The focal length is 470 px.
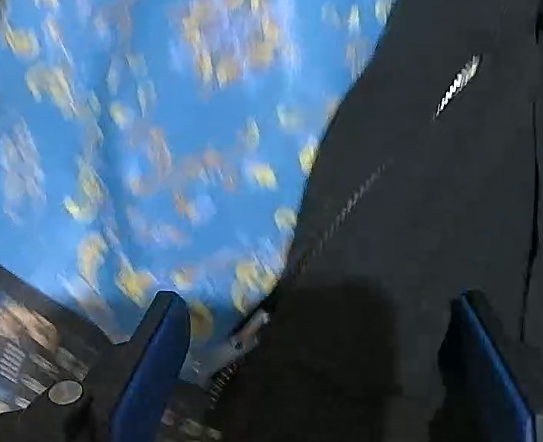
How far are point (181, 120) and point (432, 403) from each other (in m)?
0.10

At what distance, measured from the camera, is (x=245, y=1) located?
0.11 m

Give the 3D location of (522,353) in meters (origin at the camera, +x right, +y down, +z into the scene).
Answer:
(0.048, 0.027, 0.079)

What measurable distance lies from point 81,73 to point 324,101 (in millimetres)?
70

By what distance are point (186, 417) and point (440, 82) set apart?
0.389 feet

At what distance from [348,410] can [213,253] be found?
0.169 ft

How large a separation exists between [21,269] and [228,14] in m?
0.09

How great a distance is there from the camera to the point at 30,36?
123 millimetres

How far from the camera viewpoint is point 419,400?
104 millimetres

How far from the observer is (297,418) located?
0.11 m

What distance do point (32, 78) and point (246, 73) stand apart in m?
0.07

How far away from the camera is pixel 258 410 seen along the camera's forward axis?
11.1 cm

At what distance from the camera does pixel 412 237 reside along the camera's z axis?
4.47 inches

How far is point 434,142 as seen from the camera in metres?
0.12

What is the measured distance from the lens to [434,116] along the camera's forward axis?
0.12m

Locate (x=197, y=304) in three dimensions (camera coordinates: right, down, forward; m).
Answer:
(-0.019, 0.021, 0.118)

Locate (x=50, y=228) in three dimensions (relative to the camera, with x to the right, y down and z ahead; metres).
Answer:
(-0.064, 0.003, 0.124)

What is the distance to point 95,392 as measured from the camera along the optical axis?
7.7cm
